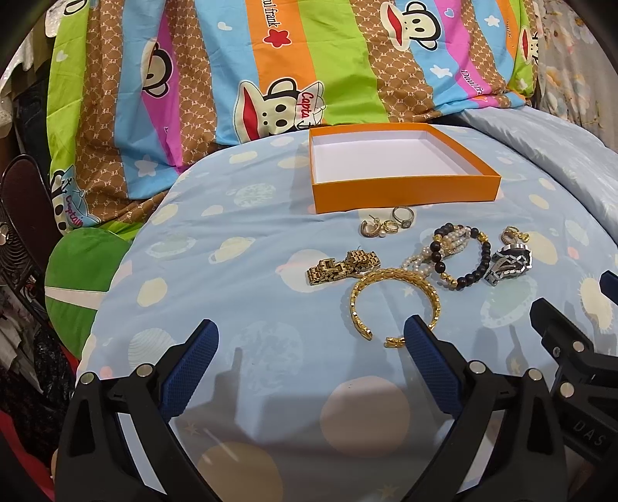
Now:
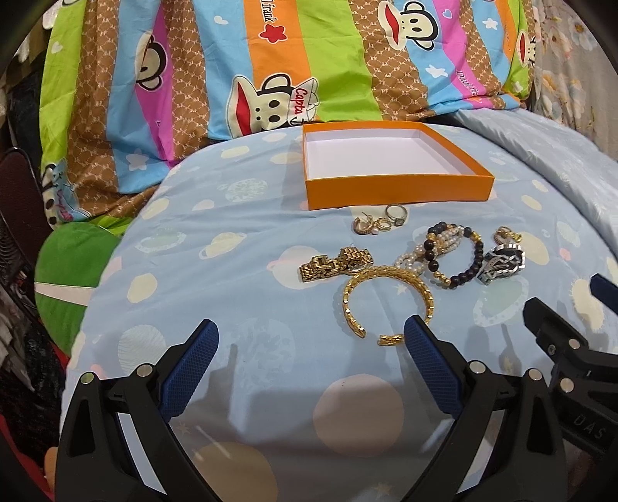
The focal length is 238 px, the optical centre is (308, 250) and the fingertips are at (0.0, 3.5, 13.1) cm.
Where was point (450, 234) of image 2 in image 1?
[456, 236]
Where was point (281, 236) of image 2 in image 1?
[289, 240]
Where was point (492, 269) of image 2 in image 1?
[499, 270]
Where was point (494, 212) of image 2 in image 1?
[502, 212]
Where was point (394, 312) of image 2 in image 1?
[401, 314]
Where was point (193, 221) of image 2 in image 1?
[203, 226]
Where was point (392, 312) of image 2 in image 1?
[399, 314]
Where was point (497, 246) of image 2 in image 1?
[504, 246]
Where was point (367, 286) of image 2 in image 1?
[374, 288]
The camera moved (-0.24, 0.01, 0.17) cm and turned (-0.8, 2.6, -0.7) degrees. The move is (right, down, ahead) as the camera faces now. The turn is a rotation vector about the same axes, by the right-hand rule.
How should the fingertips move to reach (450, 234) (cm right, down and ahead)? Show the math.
Same point in image 1: (456, 236)
Lens distortion: too large to triangulate
Estimated depth ≈ 16.1 cm
Right of the camera ≈ 11.0 cm
Down from the camera ≈ -1.2 cm
Offset = (right, down, depth) - fingertips = (11.0, -1.2, 16.1) - (0.0, 3.5, 13.1) = (11.0, -4.7, 3.0) cm
Between the fingers? no
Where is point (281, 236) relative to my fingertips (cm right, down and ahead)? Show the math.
Same point in image 1: (289, 240)
Lens distortion: small
With the camera's turn undone = (289, 240) rotated by (0.8, -2.6, 0.7) degrees = (278, 236)
Shift in x = 278 - 281 = -3 px, too small to triangulate
Estimated depth ≈ 20.2 cm
Right of the camera = (x - centre x) * depth / focal length = (281 - 308) * 20.2 / 238 = -2.3 cm
Down from the camera = (y - centre y) * depth / focal length = (236 - 250) * 20.2 / 238 = -1.2 cm
Offset = (right, down, depth) - fingertips = (-2.3, -1.2, 20.2) - (0.0, 3.5, 13.1) = (-2.3, -4.7, 7.1) cm
Between the fingers? no
